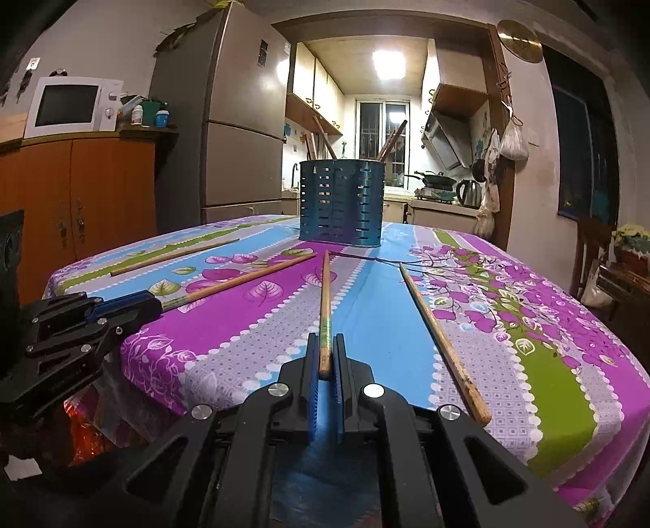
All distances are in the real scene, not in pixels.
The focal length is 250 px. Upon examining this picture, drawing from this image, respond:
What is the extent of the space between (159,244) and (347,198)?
356 millimetres

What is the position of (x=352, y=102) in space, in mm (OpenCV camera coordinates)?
(413, -2518, 2970)

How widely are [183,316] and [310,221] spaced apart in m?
0.29

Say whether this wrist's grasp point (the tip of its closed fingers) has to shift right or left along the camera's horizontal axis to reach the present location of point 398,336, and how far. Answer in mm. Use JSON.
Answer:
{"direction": "right", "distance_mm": 46}

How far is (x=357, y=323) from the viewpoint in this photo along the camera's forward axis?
0.16 metres

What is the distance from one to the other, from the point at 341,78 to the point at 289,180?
153.2 centimetres

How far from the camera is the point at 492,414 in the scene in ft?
0.26

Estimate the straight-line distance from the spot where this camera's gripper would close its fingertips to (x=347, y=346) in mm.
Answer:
16

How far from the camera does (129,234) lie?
0.76m

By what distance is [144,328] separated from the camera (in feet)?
0.45

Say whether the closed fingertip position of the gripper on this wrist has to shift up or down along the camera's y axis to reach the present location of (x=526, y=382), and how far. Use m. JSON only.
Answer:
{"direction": "down", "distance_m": 0.021}

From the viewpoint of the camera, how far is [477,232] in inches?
50.42

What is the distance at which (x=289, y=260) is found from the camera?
31.0 cm

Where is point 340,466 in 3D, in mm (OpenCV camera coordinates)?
(7, 75, 78)

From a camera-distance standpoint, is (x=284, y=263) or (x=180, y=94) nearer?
(x=284, y=263)

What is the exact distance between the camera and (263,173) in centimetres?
113.8

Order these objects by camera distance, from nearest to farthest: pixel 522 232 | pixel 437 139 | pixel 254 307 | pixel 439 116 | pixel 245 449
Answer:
pixel 245 449 → pixel 254 307 → pixel 522 232 → pixel 439 116 → pixel 437 139

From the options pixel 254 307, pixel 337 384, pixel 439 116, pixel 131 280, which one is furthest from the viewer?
pixel 439 116

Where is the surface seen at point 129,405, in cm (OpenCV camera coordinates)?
(-14.5, 9.6, 12.7)

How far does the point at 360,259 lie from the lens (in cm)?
31.8

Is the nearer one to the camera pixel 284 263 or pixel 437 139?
pixel 284 263

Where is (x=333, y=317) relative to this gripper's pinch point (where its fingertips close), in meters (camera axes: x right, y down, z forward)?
(0.006, -0.009, 0.042)

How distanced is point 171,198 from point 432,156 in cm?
313.5

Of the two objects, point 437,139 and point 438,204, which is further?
point 437,139

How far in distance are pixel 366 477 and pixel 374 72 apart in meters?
3.26

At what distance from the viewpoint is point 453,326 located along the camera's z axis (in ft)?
0.52

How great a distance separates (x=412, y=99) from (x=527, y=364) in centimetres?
381.3
